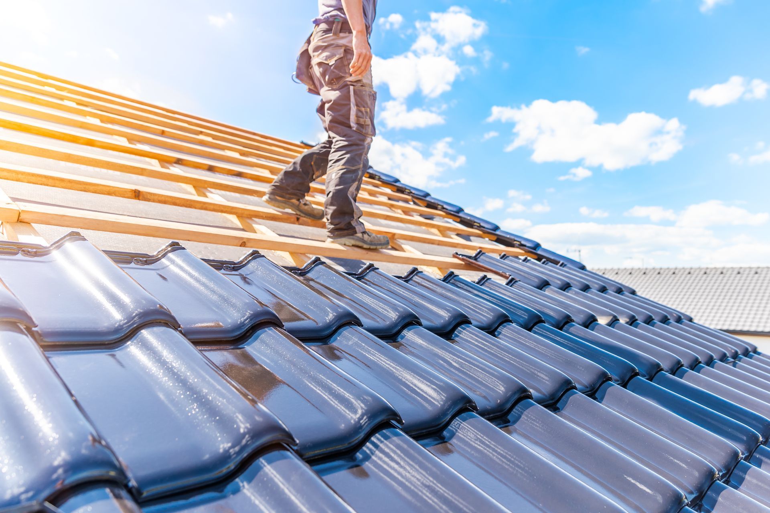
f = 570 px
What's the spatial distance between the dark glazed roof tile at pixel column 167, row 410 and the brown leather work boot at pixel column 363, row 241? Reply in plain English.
It's about 4.9 feet.
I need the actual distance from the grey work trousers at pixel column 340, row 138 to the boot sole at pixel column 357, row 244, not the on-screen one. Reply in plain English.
It's about 1.5 feet.
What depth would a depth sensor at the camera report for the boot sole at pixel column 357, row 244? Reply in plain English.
Depth: 7.8 feet.
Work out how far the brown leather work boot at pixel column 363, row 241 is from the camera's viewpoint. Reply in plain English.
Roughly 7.8 feet from the viewpoint.
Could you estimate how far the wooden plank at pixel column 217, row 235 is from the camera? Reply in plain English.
Approximately 6.4 feet.
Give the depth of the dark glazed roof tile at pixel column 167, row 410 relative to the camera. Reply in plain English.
Somewhere near 3.2 feet.
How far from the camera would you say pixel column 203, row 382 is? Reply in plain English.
The camera is 3.3 feet from pixel column 203, row 382.
